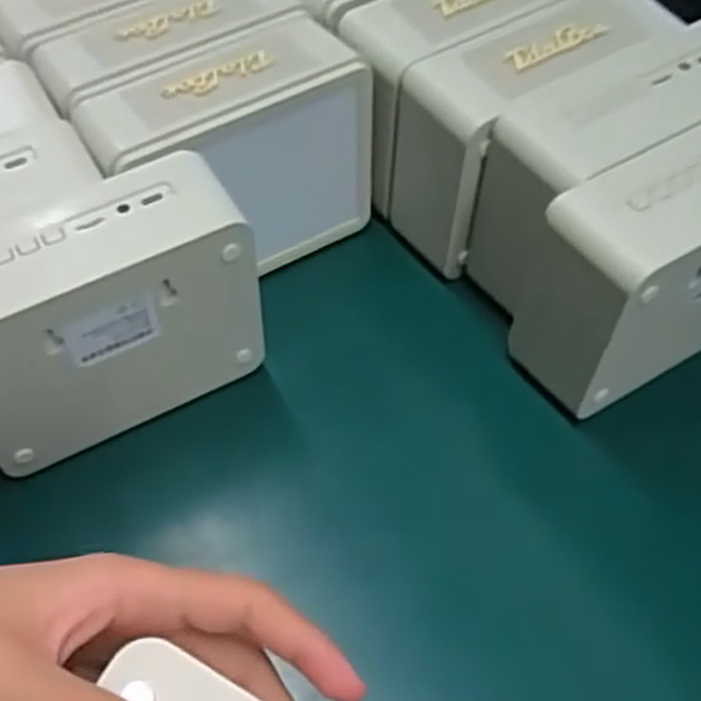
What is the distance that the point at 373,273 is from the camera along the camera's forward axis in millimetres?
494

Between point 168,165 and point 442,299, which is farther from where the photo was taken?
point 442,299

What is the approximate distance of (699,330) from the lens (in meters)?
0.438

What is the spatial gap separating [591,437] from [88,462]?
243mm

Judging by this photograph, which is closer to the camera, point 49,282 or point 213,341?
point 49,282

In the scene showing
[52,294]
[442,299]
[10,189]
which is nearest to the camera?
[52,294]

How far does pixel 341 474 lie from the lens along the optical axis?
0.423 metres

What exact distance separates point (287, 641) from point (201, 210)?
193mm

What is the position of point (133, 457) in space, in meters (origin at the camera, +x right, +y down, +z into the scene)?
(-0.106, 0.053, 0.418)

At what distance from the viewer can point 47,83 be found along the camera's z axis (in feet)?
1.418

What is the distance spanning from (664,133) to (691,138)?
0.011 m

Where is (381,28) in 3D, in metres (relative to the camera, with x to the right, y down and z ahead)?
(0.014, -0.157, 0.459)

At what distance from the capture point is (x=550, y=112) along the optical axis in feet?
1.349

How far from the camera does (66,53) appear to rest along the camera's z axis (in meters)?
0.442

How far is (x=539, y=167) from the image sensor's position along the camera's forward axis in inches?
15.60

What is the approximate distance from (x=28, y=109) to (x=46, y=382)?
13.5cm

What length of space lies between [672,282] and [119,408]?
0.249 meters

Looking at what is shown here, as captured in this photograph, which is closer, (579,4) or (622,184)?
(622,184)

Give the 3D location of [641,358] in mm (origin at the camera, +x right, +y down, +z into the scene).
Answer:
(132, 5, 414)

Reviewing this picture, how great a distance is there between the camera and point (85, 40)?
44.7cm

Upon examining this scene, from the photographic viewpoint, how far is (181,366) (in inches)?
16.32

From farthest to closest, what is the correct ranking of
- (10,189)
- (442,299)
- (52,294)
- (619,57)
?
(442,299), (619,57), (10,189), (52,294)

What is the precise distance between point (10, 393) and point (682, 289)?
0.942ft
